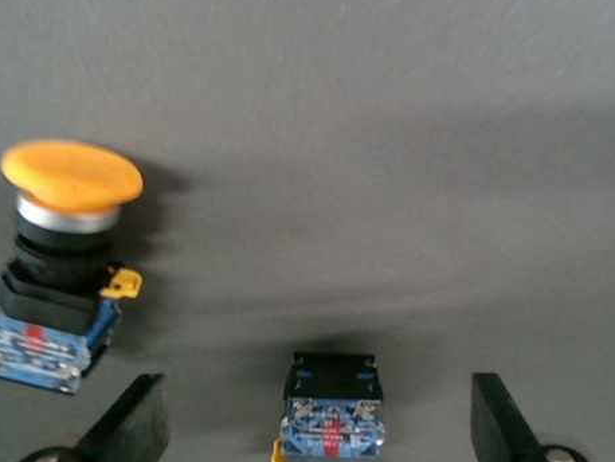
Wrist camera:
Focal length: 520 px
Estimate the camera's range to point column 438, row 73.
172 mm
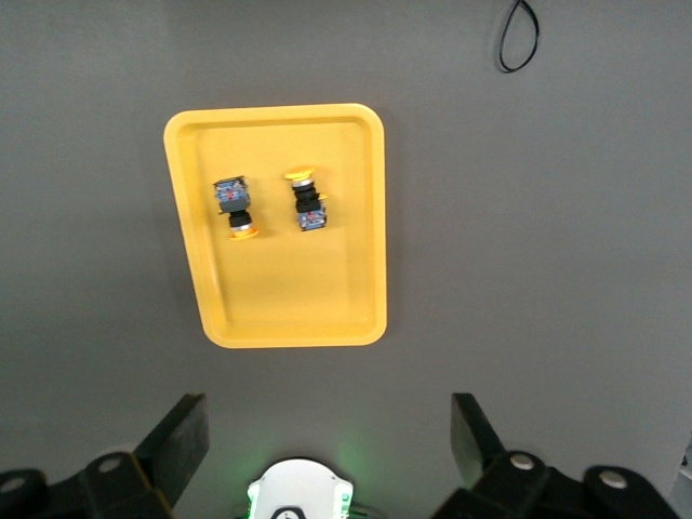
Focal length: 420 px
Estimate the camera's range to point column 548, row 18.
473 mm
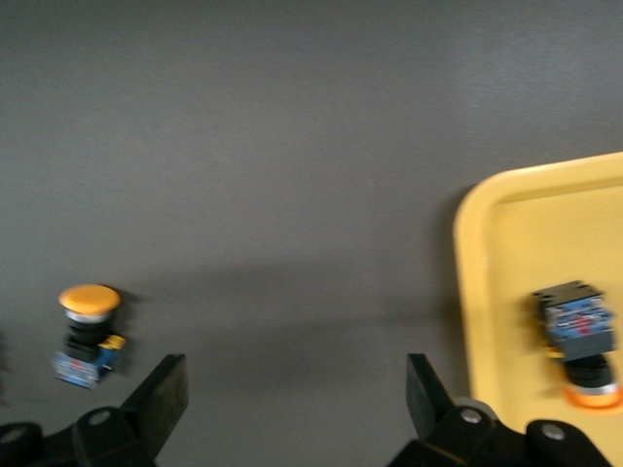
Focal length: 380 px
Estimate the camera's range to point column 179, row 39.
274 mm
